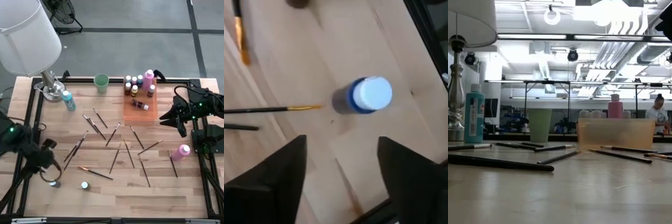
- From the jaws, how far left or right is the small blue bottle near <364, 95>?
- It comes to 2.0 centimeters right.
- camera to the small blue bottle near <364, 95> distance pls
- I'd estimate 15.7 centimeters.
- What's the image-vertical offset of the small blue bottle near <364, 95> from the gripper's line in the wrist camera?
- Around 1.5 centimeters up, I think.
